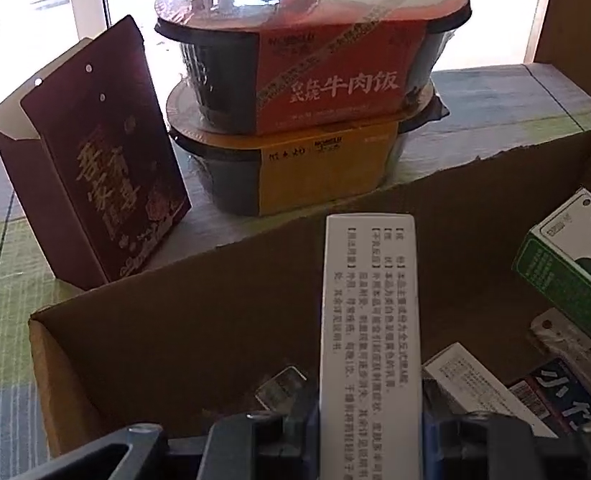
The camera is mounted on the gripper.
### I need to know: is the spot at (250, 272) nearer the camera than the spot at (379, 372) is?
no

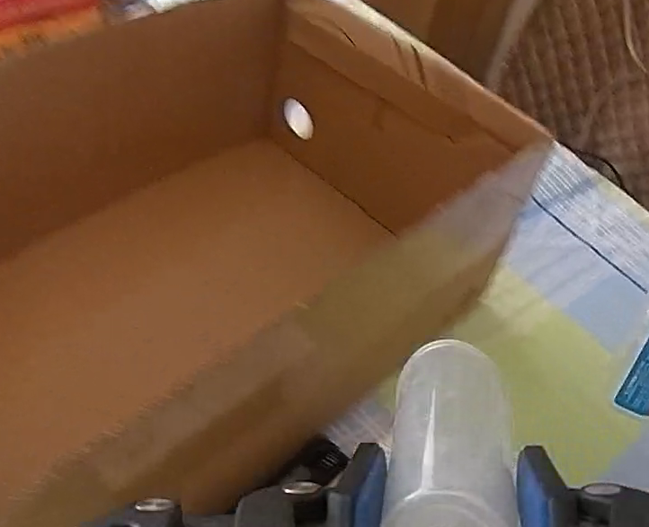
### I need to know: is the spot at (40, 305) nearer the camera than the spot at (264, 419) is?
no

